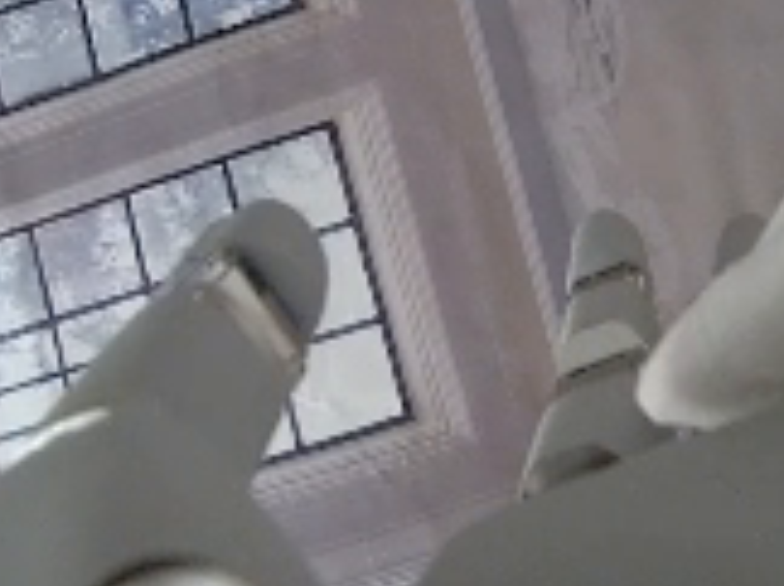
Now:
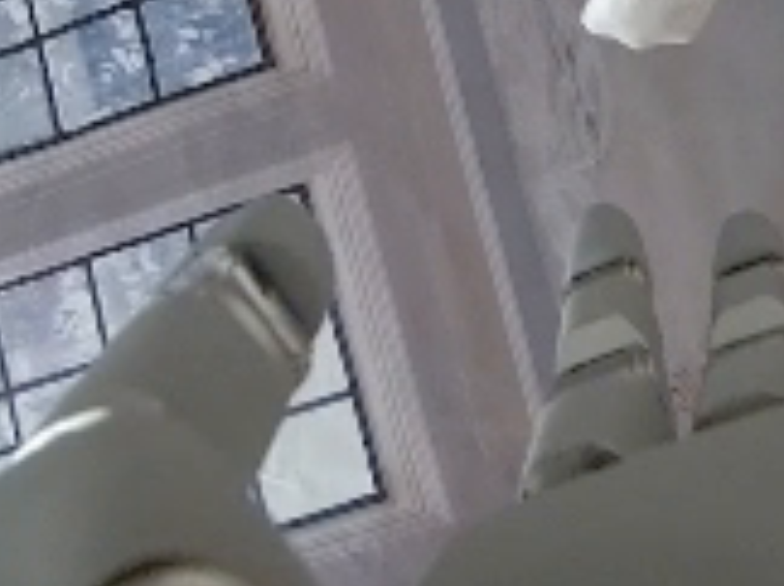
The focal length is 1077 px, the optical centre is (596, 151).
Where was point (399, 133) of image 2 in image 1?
[422, 71]
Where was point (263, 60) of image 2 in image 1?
[292, 2]
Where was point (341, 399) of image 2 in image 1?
[369, 326]
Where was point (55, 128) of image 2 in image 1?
[93, 68]
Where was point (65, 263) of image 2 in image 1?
[103, 198]
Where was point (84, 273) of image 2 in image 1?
[123, 207]
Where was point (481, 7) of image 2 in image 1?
out of view
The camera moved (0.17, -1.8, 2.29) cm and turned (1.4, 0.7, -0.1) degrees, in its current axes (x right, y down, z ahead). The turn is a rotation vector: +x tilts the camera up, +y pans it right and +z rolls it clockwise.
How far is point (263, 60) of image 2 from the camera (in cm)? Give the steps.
Same point in image 1: (292, 2)
Lens distortion: small, but non-square pixels can throw off triangulation
Estimated depth ≈ 59.5 cm
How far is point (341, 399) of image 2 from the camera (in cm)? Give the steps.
Same point in image 1: (369, 326)
Lens distortion: small, but non-square pixels can throw off triangulation
Estimated depth ≈ 58.5 cm
